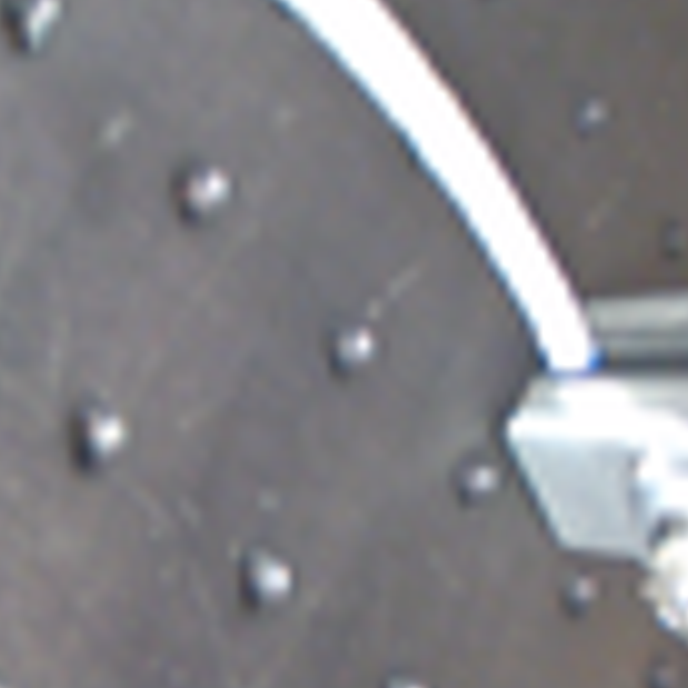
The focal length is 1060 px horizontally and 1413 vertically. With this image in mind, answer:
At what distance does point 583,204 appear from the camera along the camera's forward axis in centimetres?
20.9

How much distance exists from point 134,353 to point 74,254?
0.01m

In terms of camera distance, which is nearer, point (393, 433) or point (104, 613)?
point (104, 613)

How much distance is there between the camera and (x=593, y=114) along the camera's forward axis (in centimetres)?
21.3

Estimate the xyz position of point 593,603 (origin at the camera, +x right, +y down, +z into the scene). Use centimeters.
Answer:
(5.0, 3.9, 20.6)

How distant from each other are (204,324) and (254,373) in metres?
0.01

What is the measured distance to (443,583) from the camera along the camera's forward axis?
0.18m

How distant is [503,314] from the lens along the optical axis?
0.636 feet

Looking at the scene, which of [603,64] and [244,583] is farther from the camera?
[603,64]

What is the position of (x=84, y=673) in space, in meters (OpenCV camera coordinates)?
(-0.037, 0.035, 0.144)

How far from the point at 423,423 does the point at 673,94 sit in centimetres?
9.3

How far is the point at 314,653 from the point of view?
166mm

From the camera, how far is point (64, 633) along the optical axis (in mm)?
142

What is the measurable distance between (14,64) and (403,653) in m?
0.10

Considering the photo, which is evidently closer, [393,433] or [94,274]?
[94,274]

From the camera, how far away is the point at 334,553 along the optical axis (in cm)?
16.9

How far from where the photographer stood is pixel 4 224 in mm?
140

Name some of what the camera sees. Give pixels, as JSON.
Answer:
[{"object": "cable", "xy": [314, 4]}]
